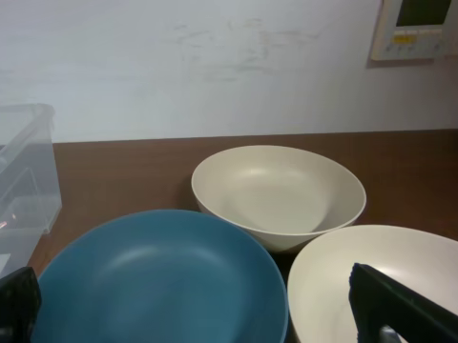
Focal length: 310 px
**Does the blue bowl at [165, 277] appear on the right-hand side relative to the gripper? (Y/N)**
N

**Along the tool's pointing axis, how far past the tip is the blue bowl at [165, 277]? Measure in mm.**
167 millimetres

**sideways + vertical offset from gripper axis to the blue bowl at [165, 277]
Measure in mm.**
left 23 millimetres; down 157 millimetres

